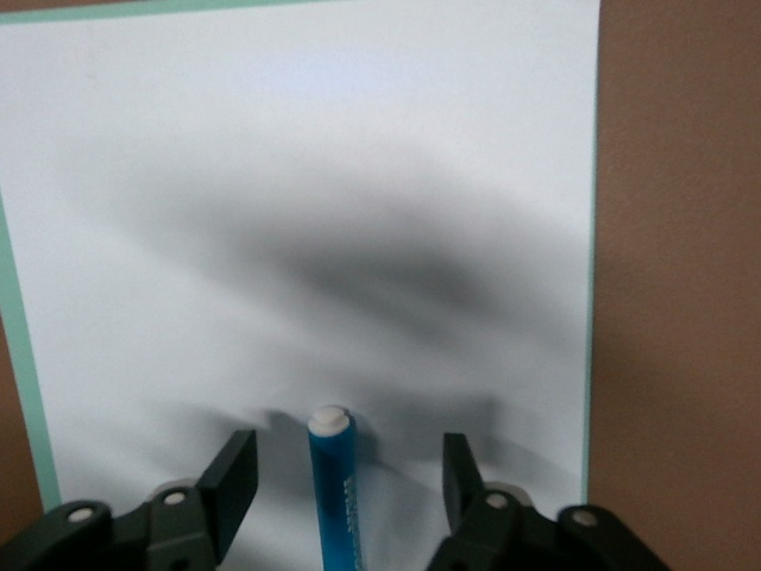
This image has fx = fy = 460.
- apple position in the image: Not in the image
- blue marker in view: Yes
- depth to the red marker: Red marker not found
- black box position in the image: Black box not visible
